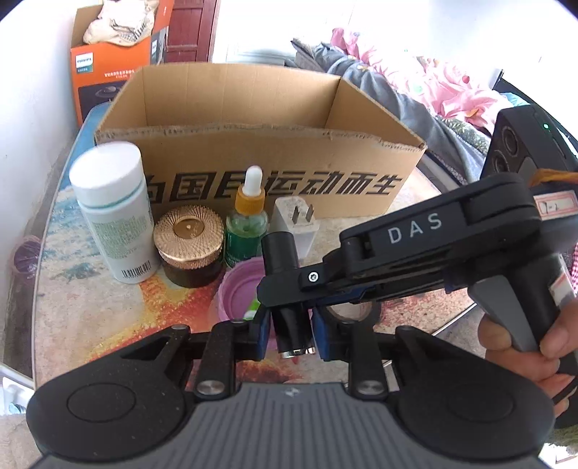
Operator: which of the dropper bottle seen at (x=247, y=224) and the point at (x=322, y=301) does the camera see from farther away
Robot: the dropper bottle seen at (x=247, y=224)
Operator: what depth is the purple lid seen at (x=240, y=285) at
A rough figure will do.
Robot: approx. 8 inches
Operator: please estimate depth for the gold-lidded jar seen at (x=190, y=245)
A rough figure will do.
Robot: approx. 7 inches
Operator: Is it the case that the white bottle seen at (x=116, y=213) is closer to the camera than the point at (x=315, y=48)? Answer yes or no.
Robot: yes
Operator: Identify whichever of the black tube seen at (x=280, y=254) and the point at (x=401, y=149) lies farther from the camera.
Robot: the point at (x=401, y=149)
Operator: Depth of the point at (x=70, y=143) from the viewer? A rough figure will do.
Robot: approx. 39 inches
